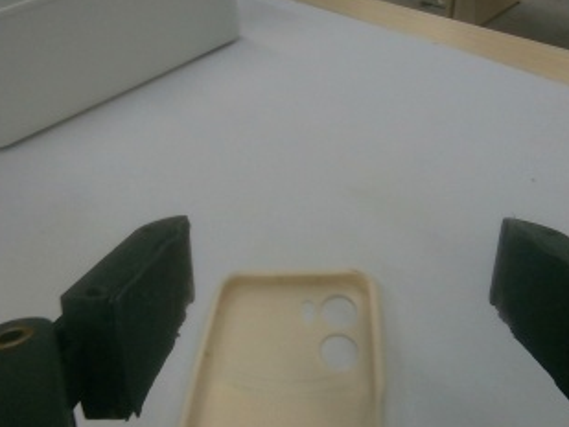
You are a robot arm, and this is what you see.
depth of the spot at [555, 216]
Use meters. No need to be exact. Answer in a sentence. The spot at [555, 216] is at a depth of 0.21 meters.
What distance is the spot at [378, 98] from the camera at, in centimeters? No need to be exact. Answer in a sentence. From where the picture was taken, the spot at [378, 98] is about 31 centimeters away.
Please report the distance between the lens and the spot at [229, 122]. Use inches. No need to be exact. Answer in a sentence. Looking through the camera, the spot at [229, 122] is about 13 inches away.
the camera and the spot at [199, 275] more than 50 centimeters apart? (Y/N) N
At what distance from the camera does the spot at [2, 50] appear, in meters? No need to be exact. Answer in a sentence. The z-distance from the camera to the spot at [2, 50] is 0.30 meters.
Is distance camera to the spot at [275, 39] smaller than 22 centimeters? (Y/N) N
